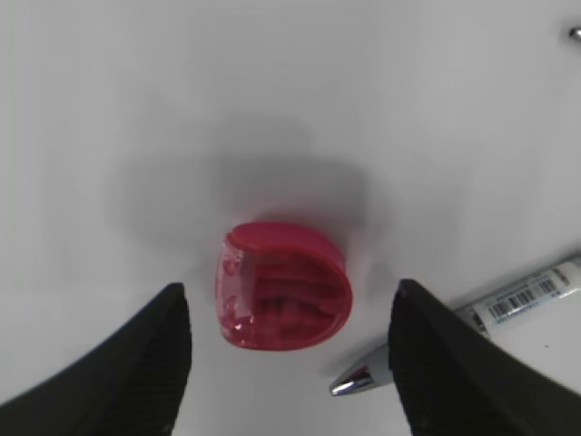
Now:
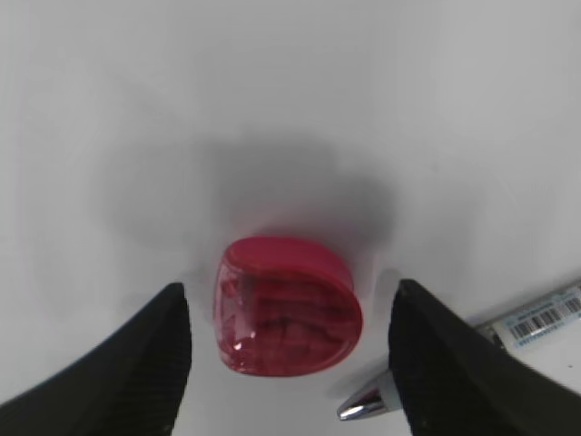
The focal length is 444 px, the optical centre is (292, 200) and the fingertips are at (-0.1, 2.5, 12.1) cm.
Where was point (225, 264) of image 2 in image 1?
[227, 246]
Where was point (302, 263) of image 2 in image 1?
[298, 245]
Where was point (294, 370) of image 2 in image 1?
[289, 344]
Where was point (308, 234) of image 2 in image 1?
[303, 221]
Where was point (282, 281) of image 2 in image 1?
[279, 262]
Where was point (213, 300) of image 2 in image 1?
[215, 280]
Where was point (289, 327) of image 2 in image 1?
[285, 305]
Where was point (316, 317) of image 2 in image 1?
[310, 295]
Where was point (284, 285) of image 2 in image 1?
[281, 265]
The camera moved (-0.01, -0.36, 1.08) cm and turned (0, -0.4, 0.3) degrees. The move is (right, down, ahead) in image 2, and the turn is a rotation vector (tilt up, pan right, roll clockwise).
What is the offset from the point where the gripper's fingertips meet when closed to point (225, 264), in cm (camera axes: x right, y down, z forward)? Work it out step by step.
Match in image 1: (227, 246)
Lens distortion: small
With the camera's turn undone = (227, 246) rotated by (0, 0.4, -0.3) degrees = (230, 246)
Disparity in y = 246 - 264 = -18 px
Pixels from centre = 246 - 200 = 46 px
Depth = (focal length * move down - pixels from centre * move ahead) / disparity = (444 * (-0.36) - 46 * 1.08) / (-18) = (-159.84 - 49.68) / (-18) = -209.52 / (-18) = 11.6 cm
Right of the camera = (x - centre x) * depth / focal length = (225 - 292) * 11.6 / 444 = -1.8 cm
Down from the camera = (y - centre y) * depth / focal length = (264 - 200) * 11.6 / 444 = 1.7 cm
Offset = (right, down, depth) - fingertips = (-1.8, 1.7, 11.6) - (-0.1, 2.5, 12.1) = (-1.7, -0.8, -0.5) cm
If I closed now, would that point be between the fingertips? yes
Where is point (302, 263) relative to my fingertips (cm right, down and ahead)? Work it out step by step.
Match in image 1: (298, 245)
Lens distortion: small
With the camera's turn undone = (298, 245) rotated by (0, 0.4, -0.3) degrees = (301, 245)
Disparity in y = 245 - 263 = -18 px
Pixels from centre = 245 - 200 = 45 px
Depth = (focal length * move down - pixels from centre * move ahead) / disparity = (444 * (-0.36) - 45 * 1.08) / (-18) = (-159.84 - 48.6) / (-18) = -208.44 / (-18) = 11.6 cm
Right of the camera = (x - centre x) * depth / focal length = (302 - 292) * 11.6 / 444 = 0.3 cm
Down from the camera = (y - centre y) * depth / focal length = (263 - 200) * 11.6 / 444 = 1.6 cm
Offset = (right, down, depth) - fingertips = (0.3, 1.6, 11.6) - (-0.1, 2.5, 12.1) = (0.4, -0.9, -0.5) cm
If I closed now, would that point be between the fingertips? maybe
